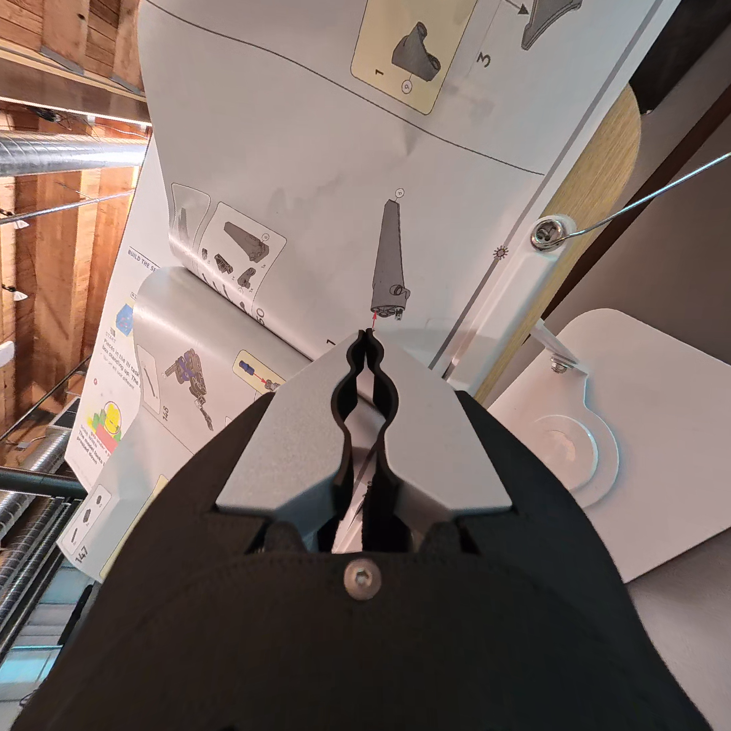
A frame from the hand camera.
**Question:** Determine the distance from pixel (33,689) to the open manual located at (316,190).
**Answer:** about 796.7 centimetres

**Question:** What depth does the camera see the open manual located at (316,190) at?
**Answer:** about 15.1 centimetres

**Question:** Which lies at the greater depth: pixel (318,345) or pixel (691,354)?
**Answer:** pixel (691,354)

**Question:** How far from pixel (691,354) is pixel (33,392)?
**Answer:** about 683.3 centimetres

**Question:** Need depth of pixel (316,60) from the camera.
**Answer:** about 13.4 centimetres

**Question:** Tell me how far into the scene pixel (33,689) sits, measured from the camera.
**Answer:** about 441.9 centimetres

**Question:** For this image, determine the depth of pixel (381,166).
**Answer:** about 14.0 centimetres

